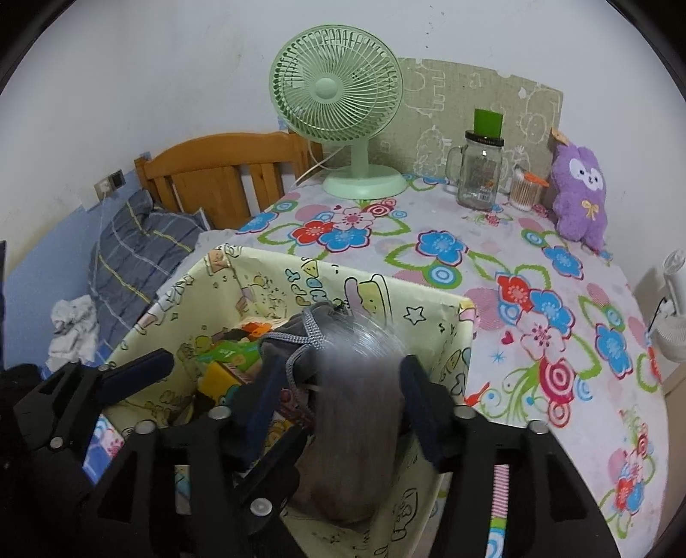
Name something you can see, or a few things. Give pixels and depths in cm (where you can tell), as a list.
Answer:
- bin (450, 343): 13.6 cm
- clear bag (356, 412)

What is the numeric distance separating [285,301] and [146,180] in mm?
1233

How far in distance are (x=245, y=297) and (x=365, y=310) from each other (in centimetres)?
11.7

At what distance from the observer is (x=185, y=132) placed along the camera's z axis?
2.288 ft

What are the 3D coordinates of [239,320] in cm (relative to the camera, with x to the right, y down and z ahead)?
(-9.2, 2.4, 22.7)

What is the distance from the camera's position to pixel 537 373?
19.4cm

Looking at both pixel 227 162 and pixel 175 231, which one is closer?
pixel 227 162

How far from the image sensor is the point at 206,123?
647mm

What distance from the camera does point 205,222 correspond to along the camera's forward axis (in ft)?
2.855

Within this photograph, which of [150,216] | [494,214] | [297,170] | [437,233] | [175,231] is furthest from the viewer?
[150,216]

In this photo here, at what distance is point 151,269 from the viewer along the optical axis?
687 millimetres

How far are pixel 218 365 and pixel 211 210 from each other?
0.913 m

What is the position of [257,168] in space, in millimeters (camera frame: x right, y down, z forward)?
(-245, -369, 685)

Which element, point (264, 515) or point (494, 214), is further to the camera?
point (494, 214)

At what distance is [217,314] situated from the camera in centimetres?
20.6

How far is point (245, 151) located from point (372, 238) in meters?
0.542

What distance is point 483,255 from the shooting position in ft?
1.070

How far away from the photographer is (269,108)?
561 millimetres
